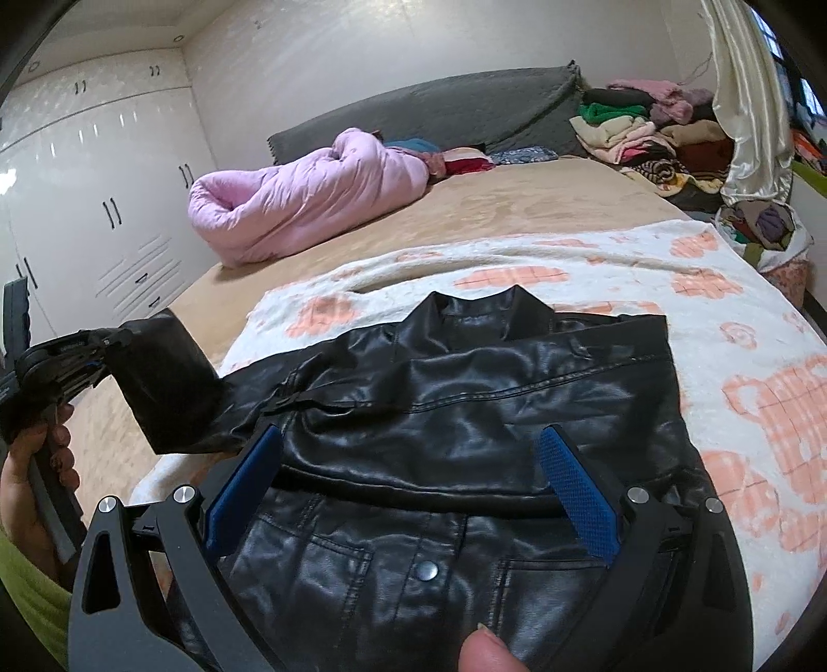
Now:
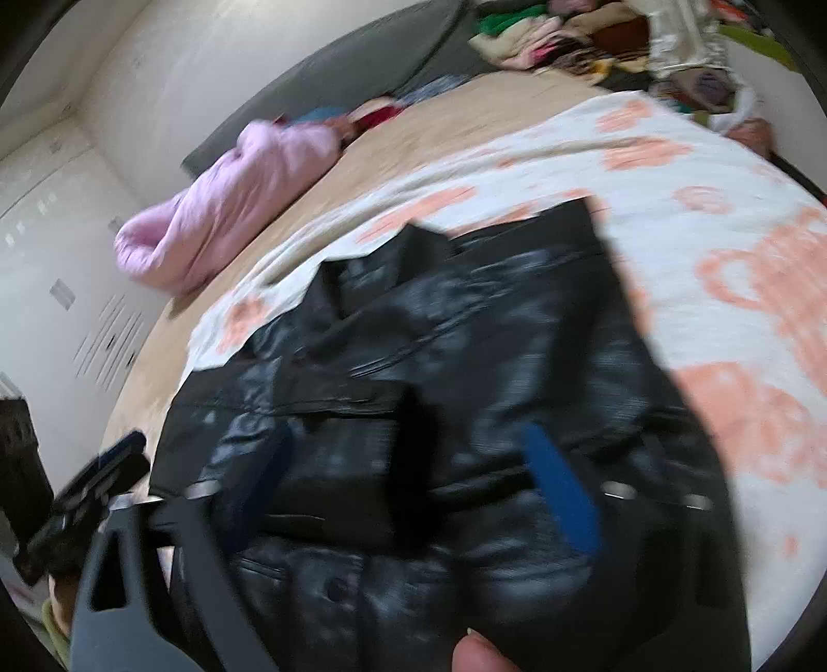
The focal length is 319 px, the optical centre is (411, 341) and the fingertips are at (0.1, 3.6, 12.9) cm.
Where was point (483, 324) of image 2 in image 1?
[580, 387]
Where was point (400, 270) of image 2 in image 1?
[510, 326]
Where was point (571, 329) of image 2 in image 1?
[643, 406]
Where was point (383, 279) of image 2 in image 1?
[488, 327]
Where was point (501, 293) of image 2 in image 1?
[597, 368]
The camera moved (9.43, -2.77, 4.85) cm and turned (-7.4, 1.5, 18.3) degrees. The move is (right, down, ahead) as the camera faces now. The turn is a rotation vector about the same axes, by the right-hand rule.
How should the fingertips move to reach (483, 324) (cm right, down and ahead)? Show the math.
In image 1: (580, 387)
Lens distortion: too large to triangulate
Estimated depth ~ 19.6 cm
Right of the camera = (x - centre x) * depth / focal length = (483 - 411) * 19.6 / 319 = 4.4 cm
Down from the camera = (y - centre y) * depth / focal length = (324 - 341) * 19.6 / 319 = -1.0 cm
From the fingertips = (right, down, depth) - fingertips = (4.4, -1.0, 19.6) - (0.1, 3.6, 12.9) = (4.3, -4.6, 6.7) cm
Between the fingers? no
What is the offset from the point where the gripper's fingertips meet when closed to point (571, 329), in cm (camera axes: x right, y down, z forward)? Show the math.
In image 1: (643, 406)
Lens distortion: too large to triangulate
Estimated depth ~ 16.3 cm
Right of the camera ~ 9.0 cm
Down from the camera ~ -0.7 cm
From the fingertips = (right, down, depth) - fingertips = (9.0, -0.7, 16.3) - (0.1, 3.6, 12.9) = (8.9, -4.3, 3.4) cm
Between the fingers? no
